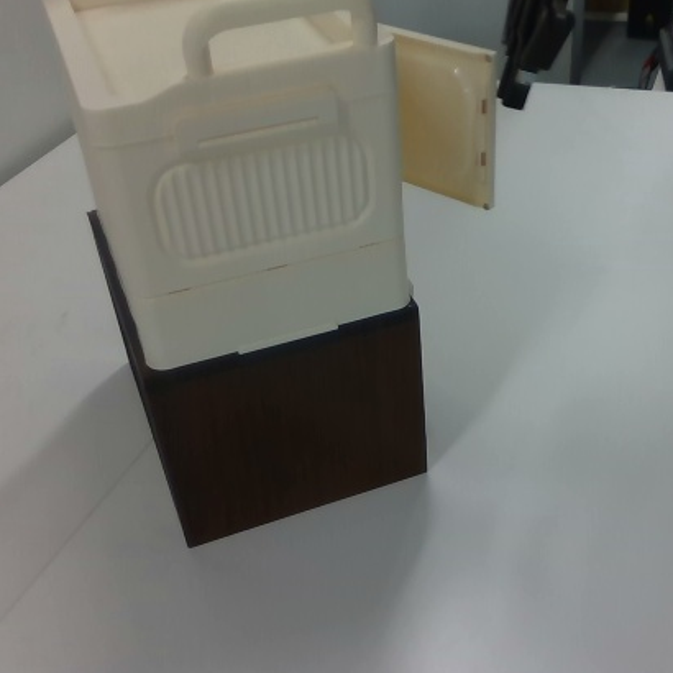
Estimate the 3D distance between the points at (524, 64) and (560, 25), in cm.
5.7
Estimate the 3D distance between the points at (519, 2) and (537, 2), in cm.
3.6
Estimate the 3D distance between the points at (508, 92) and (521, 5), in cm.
7.8
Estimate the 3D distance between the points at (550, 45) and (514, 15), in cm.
7.1
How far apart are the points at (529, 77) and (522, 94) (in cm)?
1.6
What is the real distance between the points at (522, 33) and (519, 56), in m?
0.020
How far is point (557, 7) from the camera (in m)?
0.853
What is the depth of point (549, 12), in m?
0.845
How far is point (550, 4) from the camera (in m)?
0.867
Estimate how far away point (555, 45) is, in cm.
87.0
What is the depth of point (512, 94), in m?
0.920
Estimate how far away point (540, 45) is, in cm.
87.0
